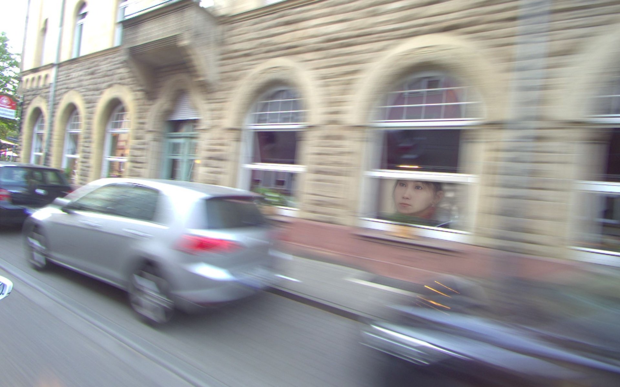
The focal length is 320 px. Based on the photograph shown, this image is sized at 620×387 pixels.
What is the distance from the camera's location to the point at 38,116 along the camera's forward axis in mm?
14481

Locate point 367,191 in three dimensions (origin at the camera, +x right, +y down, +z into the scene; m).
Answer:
(1.12, -0.21, 6.32)

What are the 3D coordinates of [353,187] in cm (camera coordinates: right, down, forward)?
(82, -27, 615)

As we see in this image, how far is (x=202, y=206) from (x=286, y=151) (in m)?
13.6

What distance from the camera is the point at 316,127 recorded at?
6570mm

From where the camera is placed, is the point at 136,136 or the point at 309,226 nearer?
the point at 309,226

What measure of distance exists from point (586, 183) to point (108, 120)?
43.5 ft

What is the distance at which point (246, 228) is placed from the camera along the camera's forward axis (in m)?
3.53

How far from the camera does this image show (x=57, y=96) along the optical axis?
12.9m

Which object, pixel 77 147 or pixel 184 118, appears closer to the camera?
pixel 184 118

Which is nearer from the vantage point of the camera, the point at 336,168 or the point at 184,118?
the point at 336,168

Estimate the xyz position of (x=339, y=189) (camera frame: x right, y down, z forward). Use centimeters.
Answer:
(55, -24, 627)

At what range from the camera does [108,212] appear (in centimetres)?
381

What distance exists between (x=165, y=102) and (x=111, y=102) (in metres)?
3.04

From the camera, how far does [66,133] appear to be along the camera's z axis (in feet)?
42.7

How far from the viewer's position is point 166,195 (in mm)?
3565

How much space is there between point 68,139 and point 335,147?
495 inches

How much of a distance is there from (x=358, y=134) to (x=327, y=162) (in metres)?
0.80

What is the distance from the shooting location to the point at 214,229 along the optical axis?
3213mm

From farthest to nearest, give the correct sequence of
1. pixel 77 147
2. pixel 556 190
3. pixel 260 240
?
pixel 77 147, pixel 556 190, pixel 260 240

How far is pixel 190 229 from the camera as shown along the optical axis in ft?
10.5

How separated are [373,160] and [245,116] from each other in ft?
11.1

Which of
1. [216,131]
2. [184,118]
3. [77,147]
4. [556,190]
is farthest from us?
[77,147]
